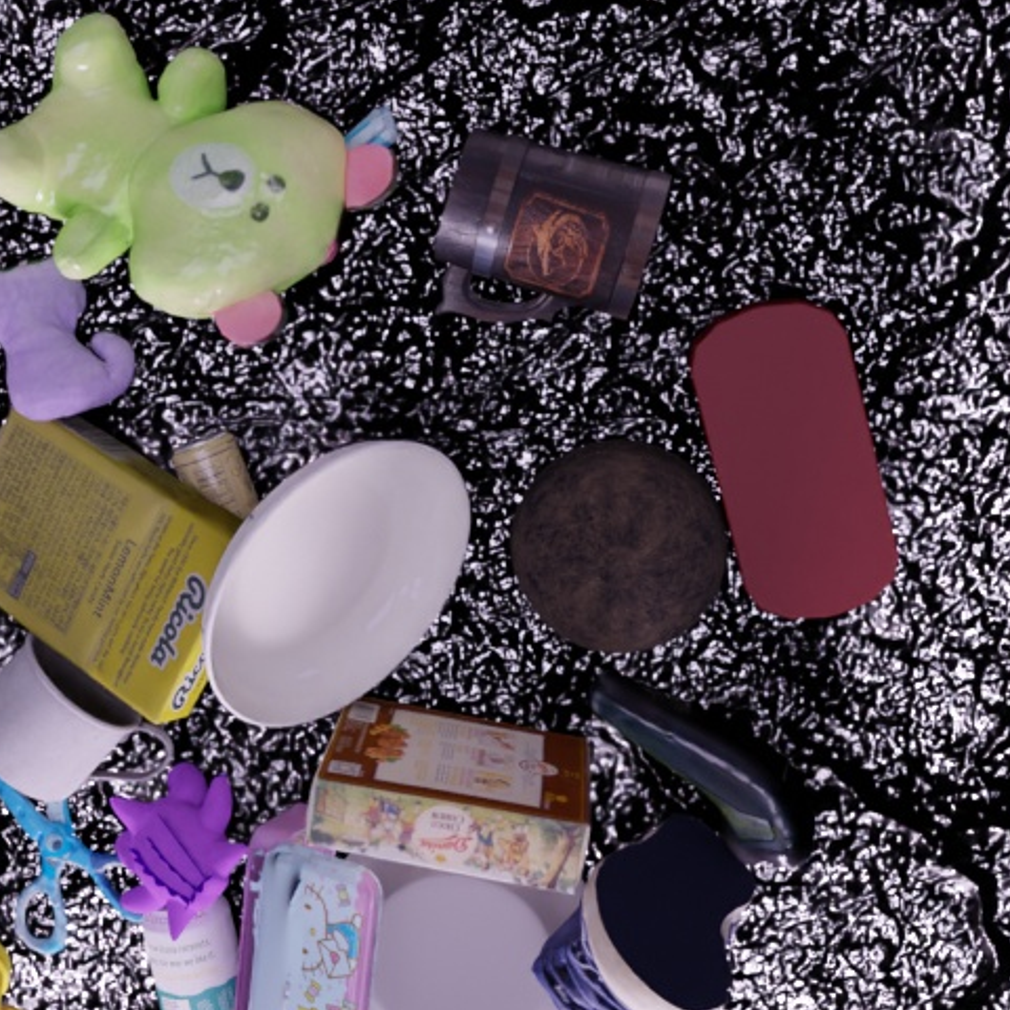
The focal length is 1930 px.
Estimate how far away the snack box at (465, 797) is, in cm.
106.8
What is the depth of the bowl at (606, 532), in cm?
107.0
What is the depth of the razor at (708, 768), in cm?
109.2
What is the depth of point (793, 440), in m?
1.028
